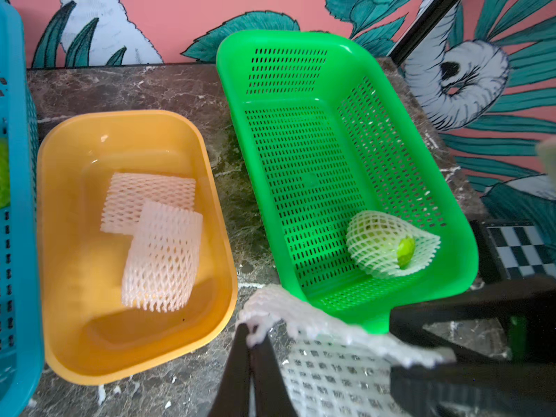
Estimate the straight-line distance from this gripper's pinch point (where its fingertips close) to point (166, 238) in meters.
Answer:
0.16

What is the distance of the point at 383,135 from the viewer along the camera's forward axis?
0.39 meters

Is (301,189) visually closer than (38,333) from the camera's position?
No

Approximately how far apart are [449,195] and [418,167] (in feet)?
0.16

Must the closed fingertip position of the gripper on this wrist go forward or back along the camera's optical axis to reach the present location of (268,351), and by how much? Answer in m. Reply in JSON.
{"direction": "back", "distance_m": 0.018}

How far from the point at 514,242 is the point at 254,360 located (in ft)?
1.85

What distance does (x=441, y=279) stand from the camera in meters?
0.29

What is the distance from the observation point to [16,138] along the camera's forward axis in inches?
6.41

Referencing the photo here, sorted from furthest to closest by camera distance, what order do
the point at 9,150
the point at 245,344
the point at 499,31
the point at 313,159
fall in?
1. the point at 499,31
2. the point at 313,159
3. the point at 9,150
4. the point at 245,344

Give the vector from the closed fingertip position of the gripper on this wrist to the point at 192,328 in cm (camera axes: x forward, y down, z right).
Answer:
(14.3, 7.0, -7.9)

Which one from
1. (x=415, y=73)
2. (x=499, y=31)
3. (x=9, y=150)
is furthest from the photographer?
(x=415, y=73)

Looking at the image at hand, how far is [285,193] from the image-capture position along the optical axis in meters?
0.36

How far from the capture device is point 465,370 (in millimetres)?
103

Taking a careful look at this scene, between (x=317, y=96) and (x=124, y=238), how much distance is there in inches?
15.36

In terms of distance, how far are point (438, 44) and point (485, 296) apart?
2.095 feet

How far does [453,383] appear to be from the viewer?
0.334 feet

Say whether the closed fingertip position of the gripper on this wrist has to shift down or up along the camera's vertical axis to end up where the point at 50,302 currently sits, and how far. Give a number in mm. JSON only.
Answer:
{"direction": "down", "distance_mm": 24}

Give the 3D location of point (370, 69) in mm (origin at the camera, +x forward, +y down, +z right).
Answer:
(385, -206, 143)

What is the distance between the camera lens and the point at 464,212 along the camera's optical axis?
48.9 centimetres

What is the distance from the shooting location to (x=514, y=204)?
53.2 cm

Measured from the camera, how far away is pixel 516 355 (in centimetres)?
14.1

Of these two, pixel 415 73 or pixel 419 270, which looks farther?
pixel 415 73

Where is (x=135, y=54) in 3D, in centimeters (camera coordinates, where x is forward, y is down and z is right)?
(35.8, -24.2, -23.9)

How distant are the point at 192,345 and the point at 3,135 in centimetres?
32.6

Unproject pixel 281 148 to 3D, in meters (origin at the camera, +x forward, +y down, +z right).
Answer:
(0.384, -0.092, 0.004)

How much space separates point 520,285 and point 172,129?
32.2cm

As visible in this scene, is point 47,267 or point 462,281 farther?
point 462,281
